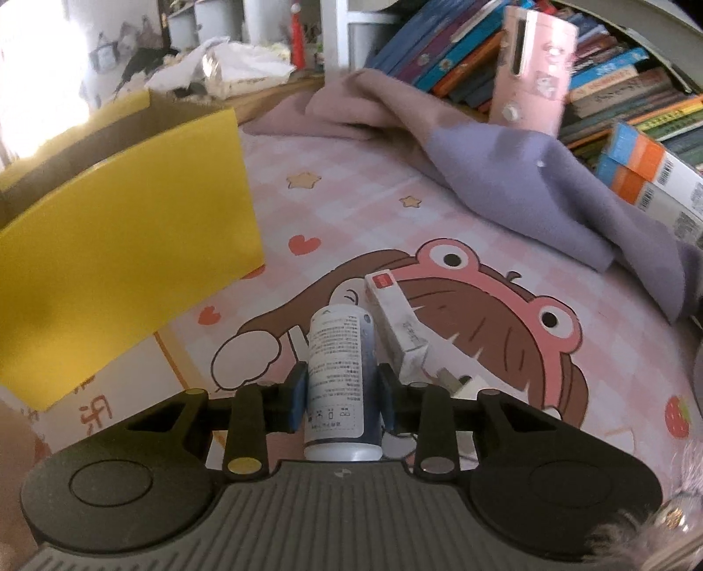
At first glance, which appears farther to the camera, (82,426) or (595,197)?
(595,197)

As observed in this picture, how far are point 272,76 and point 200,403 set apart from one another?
42.4cm

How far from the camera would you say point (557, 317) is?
0.197 meters

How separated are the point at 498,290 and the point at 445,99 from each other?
0.344 m

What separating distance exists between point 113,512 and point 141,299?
167mm

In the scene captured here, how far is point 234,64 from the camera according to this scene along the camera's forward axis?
1.088 ft

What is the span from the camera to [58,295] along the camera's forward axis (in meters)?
0.131

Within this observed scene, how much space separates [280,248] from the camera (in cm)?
25.0

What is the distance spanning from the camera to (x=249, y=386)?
9.2 centimetres

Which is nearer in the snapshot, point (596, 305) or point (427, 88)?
point (596, 305)

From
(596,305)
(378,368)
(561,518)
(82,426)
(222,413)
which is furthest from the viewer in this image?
(596,305)

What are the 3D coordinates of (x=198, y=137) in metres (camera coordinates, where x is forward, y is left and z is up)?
(0.146, 0.074, 0.081)

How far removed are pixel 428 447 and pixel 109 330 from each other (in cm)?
19.6

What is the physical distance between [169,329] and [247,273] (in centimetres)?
6.9

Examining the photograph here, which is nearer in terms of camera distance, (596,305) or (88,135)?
(596,305)

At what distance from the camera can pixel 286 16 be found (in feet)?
2.110

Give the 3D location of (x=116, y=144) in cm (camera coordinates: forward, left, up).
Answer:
(27.7, 25.1, 16.6)

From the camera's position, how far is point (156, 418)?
71 millimetres

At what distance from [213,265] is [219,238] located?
2.0 cm

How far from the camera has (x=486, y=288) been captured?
217 millimetres

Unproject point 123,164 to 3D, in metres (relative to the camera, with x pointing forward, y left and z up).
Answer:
(0.126, 0.106, 0.063)

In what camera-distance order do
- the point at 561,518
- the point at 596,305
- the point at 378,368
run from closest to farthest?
the point at 561,518 < the point at 378,368 < the point at 596,305

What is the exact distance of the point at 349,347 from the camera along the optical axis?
12.5cm
